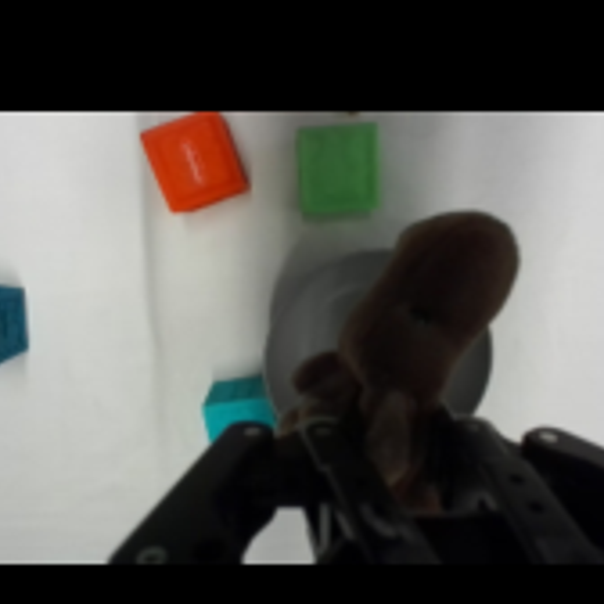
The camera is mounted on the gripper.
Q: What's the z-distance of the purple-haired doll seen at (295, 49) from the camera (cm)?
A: no purple-haired doll in view
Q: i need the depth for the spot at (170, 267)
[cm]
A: 37.4cm
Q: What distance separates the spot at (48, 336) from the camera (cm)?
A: 38.5cm
